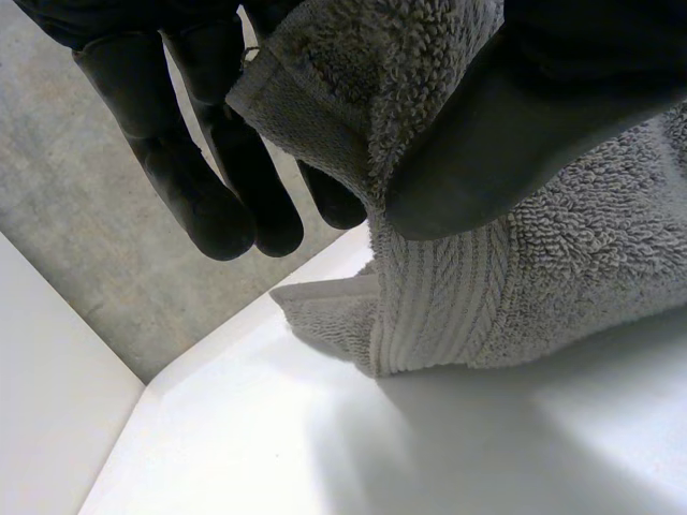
1. Give me the range from the camera to the spot at pixel (432, 422). (in m) A rough figure will do.
0.19 m
2. distance from the spot at pixel (61, 210) to the spot at pixel (335, 249)? (in m) A rough figure will do.
0.40 m
3. How much extra distance from the camera does the spot at pixel (35, 392) have compared with the spot at pixel (326, 461)? (in m) A rough figure will do.
0.23 m
4. What distance separates the spot at pixel (61, 210) from the camera? (in m) A rough figure will do.
0.60 m
5. What's the camera depth reading for the spot at pixel (137, 273)? (in m) A rough figure will do.
0.64 m
6. The spot at pixel (335, 249) closer than 0.3 m to the lens? Yes or no?
no
7. Please report the distance between the lens and the spot at pixel (73, 229). (in m) A rough figure will do.
0.61 m
8. How far from the spot at pixel (137, 273) is the spot at pixel (432, 422)? (in m) A rough figure will do.
0.57 m
